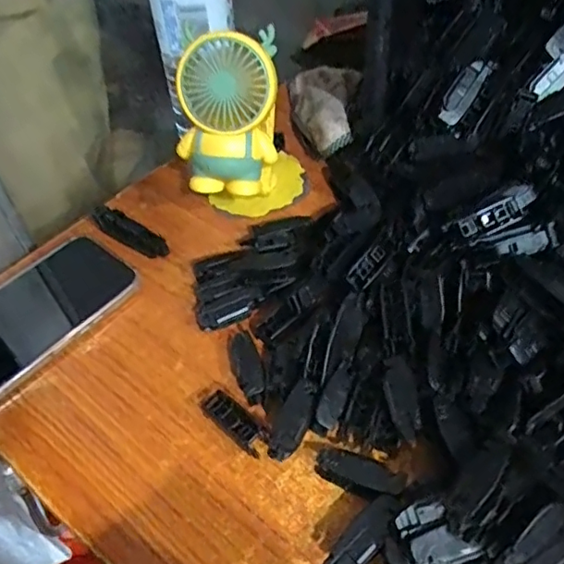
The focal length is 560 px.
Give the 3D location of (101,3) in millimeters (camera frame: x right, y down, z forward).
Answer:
(-257, -396, 798)

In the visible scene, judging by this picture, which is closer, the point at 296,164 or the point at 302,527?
the point at 302,527

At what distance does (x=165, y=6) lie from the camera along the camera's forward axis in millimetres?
430

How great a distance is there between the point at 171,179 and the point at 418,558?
36.9 centimetres

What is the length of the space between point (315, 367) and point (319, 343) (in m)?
0.015

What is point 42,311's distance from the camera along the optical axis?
0.416 metres

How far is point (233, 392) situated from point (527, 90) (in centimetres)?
27.7

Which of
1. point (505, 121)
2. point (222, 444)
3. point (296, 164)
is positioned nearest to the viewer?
point (222, 444)

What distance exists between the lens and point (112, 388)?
0.369 m

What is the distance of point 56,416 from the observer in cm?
35.7

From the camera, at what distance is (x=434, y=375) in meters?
0.323

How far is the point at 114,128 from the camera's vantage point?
111.9 centimetres

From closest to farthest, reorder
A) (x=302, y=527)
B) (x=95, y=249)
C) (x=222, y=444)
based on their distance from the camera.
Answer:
1. (x=302, y=527)
2. (x=222, y=444)
3. (x=95, y=249)

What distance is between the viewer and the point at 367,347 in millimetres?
351

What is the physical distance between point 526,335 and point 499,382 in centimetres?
3.0

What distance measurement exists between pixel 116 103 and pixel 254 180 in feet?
2.497

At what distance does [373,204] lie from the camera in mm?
424

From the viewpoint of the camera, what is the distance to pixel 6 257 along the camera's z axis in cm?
45.2

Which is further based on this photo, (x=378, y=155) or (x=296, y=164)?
(x=296, y=164)

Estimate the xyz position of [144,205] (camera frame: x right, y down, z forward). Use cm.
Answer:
(-11.8, -6.6, 48.5)

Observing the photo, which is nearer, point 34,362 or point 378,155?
point 34,362

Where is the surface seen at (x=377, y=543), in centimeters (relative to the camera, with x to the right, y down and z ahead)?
(4.8, 13.2, 28.5)

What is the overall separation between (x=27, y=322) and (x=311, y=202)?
0.243 m
